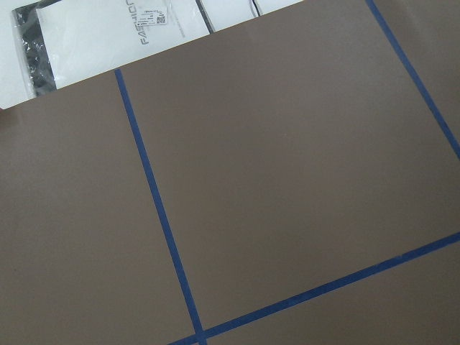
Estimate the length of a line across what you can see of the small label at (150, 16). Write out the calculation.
Real span ~ 5.7 cm
Edges: (137, 18), (166, 15)
Apparent span = sqrt((166 - 137)**2 + (18 - 15)**2) = 29 px
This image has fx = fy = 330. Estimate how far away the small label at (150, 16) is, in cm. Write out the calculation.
Distance from the camera = focal length * real span / apparent span = 330 * 5.7 / 29 = 64.9 cm
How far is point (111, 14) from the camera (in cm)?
66.2
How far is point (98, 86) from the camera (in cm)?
50.7
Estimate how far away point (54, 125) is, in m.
0.496
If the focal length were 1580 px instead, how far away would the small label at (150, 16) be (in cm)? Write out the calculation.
Distance from the camera = focal length * real span / apparent span = 1580 * 5.7 / 29 = 310.6 cm
